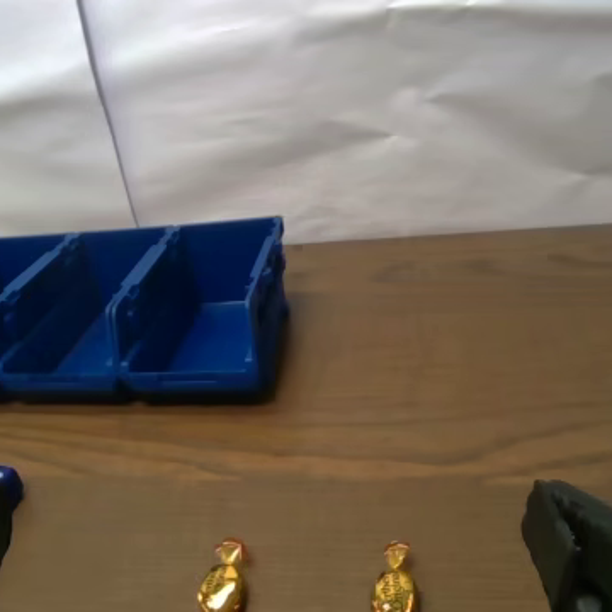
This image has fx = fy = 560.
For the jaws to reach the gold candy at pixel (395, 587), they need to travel 53 mm to the right, 153 mm down and 88 mm forward.
